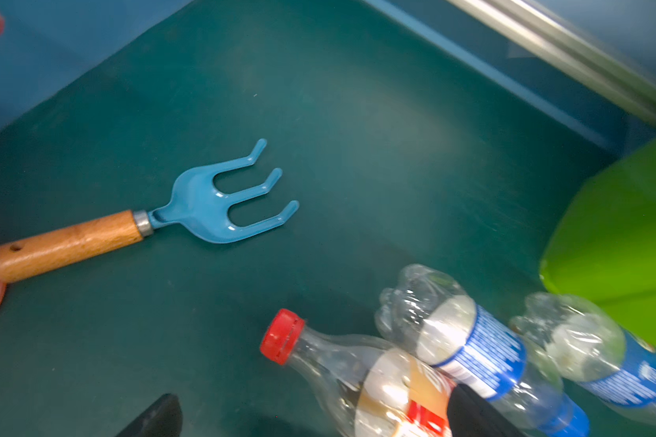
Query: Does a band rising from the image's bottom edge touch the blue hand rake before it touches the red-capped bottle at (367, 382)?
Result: no
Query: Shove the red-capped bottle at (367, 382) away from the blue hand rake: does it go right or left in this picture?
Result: right
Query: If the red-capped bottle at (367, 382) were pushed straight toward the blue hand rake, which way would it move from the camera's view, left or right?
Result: left
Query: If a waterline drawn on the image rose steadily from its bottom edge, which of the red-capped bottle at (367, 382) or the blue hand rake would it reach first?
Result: the red-capped bottle
